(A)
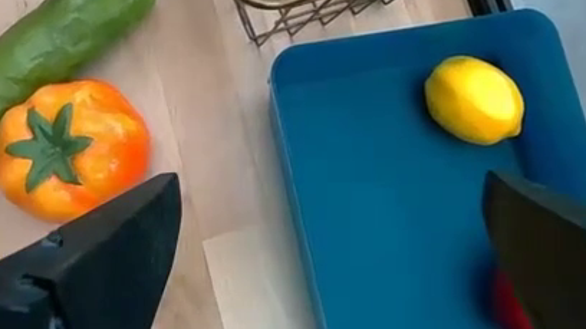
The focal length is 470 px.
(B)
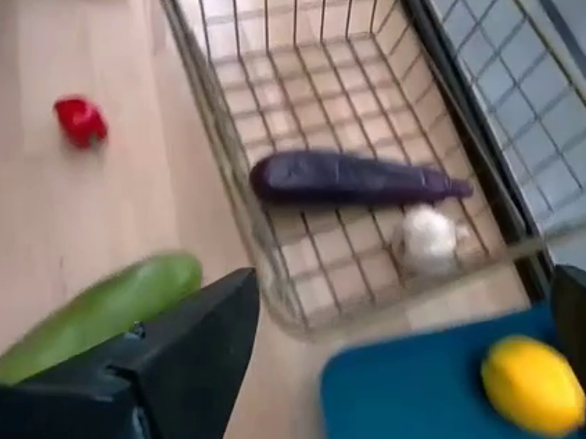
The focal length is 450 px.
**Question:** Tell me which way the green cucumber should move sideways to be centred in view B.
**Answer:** right

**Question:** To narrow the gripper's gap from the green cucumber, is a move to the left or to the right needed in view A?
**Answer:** left

